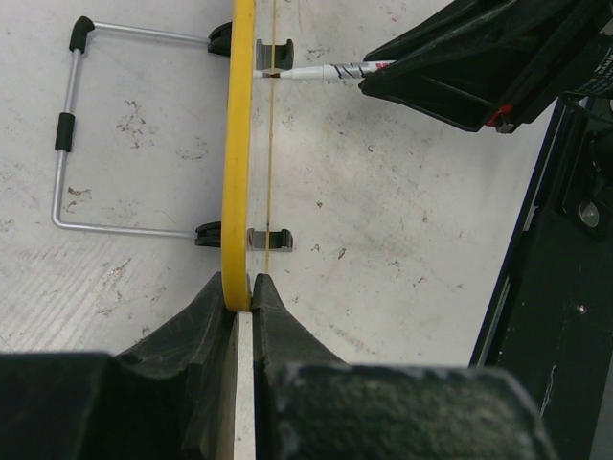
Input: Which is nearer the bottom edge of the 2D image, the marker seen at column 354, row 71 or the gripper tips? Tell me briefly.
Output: The gripper tips are nearer the bottom of the 2D image than the marker seen at column 354, row 71.
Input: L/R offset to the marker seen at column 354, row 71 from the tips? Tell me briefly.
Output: Close to 0.066m right.
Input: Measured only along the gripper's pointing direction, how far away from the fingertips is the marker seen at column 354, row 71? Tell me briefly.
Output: 0.172m.
